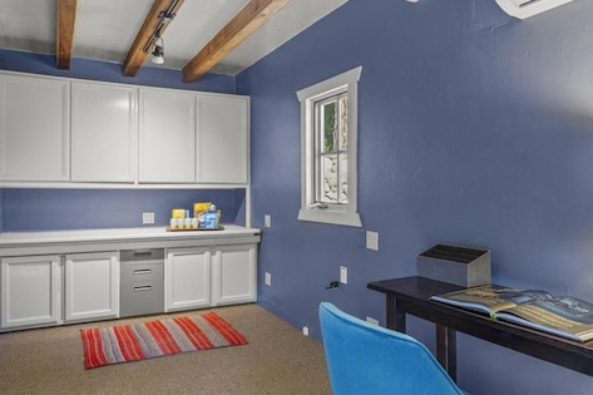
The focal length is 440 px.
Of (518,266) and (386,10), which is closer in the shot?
(518,266)

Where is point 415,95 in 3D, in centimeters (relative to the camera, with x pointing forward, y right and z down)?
(259, 70, -59)

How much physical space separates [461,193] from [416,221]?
0.36 metres

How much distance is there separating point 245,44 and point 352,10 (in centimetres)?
136

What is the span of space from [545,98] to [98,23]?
330cm

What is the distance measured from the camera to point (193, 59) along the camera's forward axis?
444 cm

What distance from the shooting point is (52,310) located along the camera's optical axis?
3891 millimetres

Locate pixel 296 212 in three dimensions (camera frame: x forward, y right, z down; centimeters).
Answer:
(393, 0, 13)

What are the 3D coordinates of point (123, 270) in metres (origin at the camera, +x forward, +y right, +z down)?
(4.14, -1.63, 0.68)

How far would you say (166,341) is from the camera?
3.55m

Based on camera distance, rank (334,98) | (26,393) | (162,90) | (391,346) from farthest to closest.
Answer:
(162,90), (334,98), (26,393), (391,346)

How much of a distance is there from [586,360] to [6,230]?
4.65 meters

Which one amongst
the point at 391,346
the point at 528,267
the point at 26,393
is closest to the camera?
the point at 391,346

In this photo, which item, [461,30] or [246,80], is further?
[246,80]

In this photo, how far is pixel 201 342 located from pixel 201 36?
262cm

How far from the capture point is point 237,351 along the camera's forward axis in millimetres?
3363

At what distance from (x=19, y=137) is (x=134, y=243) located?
1.39 meters

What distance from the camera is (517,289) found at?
6.59 ft

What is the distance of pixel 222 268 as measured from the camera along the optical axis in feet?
15.0

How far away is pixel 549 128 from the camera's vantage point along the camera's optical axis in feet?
6.19

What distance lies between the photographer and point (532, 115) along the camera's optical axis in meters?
1.96

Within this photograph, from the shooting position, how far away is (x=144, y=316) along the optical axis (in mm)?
4262

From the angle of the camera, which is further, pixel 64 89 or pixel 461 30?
pixel 64 89
